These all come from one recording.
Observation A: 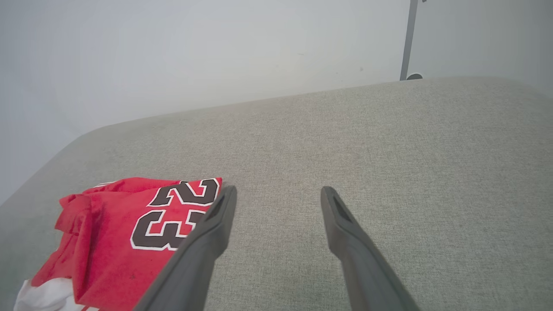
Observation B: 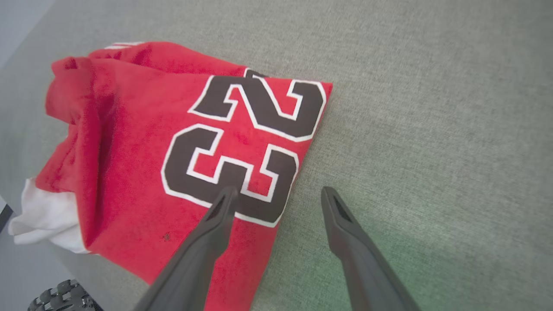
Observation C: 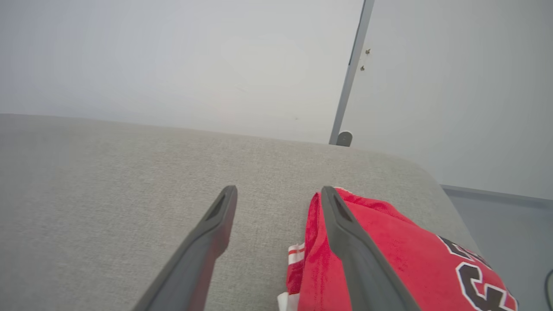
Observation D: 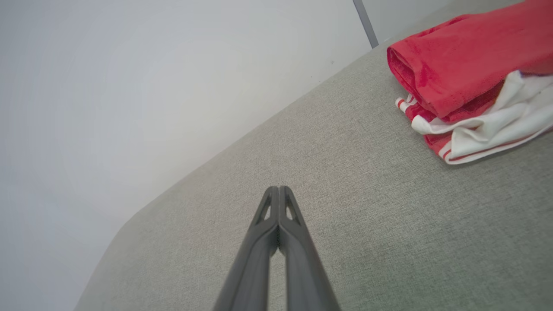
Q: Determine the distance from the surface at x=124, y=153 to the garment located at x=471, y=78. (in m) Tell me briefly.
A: Somewhere around 0.804 meters.
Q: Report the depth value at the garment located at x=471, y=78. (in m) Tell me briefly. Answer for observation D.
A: About 0.149 meters from the camera.
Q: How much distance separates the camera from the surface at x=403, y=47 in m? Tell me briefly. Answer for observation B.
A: About 0.145 meters from the camera.
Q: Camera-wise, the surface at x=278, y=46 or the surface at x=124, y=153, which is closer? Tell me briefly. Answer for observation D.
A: I'd say the surface at x=278, y=46.
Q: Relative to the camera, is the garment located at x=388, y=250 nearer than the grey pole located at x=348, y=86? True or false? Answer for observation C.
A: True
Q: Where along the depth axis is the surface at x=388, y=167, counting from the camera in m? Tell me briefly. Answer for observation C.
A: The depth is 0.364 meters.
